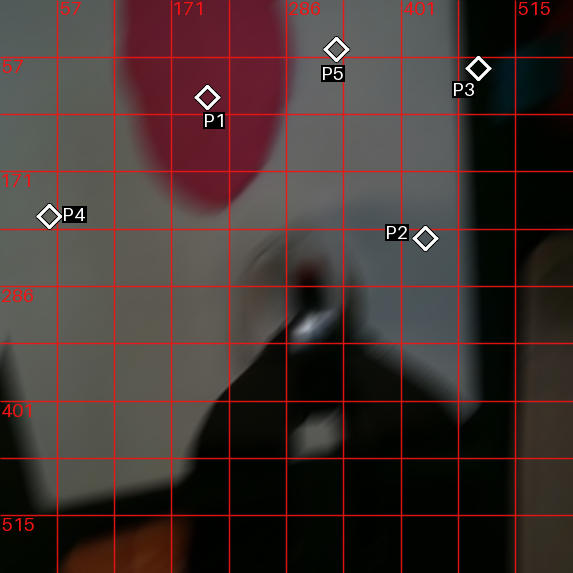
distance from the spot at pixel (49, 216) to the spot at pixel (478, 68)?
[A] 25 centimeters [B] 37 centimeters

[A] 25 centimeters

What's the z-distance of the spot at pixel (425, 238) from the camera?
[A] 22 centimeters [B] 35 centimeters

[A] 22 centimeters

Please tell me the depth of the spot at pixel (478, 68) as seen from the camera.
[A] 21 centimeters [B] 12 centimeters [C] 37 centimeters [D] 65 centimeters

[A] 21 centimeters

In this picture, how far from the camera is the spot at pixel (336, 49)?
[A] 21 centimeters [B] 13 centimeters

[A] 21 centimeters

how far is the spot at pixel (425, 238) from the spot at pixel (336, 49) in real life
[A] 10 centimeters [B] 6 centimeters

[A] 10 centimeters

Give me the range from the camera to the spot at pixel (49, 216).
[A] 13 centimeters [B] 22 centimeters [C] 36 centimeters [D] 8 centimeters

[B] 22 centimeters

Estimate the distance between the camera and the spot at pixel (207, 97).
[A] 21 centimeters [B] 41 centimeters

[A] 21 centimeters

